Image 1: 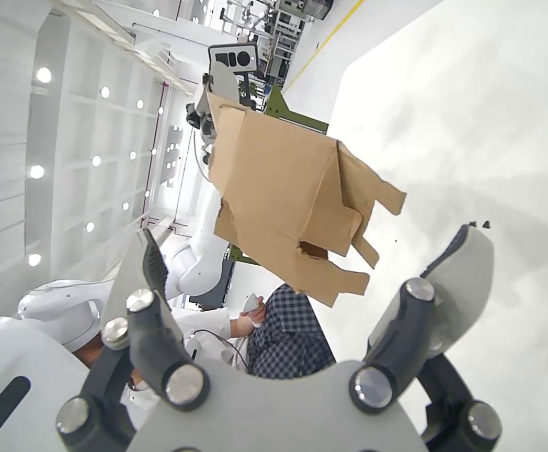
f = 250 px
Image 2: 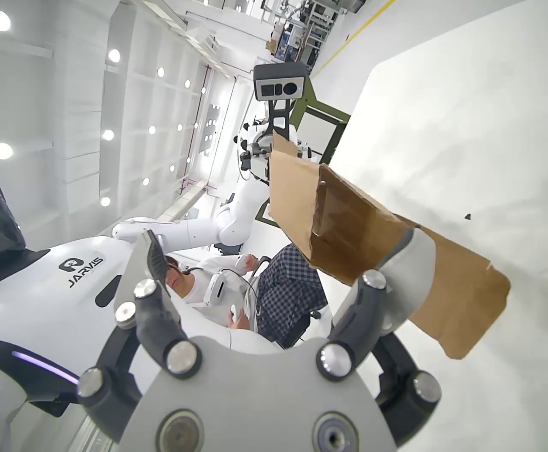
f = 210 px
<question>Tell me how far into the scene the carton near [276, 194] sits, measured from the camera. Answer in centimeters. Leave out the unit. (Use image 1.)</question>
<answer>18.7</answer>
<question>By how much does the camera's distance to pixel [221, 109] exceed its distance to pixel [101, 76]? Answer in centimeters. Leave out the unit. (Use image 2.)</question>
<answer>251.2</answer>
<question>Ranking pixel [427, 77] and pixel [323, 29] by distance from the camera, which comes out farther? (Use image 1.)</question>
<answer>pixel [323, 29]</answer>
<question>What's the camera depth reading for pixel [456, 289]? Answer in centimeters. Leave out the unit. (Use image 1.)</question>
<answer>7.4</answer>
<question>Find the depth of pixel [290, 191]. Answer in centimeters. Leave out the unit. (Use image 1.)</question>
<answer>18.0</answer>
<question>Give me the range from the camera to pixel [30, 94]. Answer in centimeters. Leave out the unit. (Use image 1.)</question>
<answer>337.9</answer>
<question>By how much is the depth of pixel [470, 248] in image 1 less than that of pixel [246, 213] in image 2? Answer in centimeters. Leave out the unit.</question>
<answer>50.3</answer>
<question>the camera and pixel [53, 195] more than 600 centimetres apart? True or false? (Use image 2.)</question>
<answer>false</answer>
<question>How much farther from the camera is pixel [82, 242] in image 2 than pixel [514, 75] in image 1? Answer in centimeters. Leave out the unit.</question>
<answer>19.5</answer>
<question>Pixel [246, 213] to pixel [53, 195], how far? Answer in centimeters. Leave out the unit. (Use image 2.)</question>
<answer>490.1</answer>
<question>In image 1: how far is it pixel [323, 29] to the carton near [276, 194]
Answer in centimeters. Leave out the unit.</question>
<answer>333.1</answer>
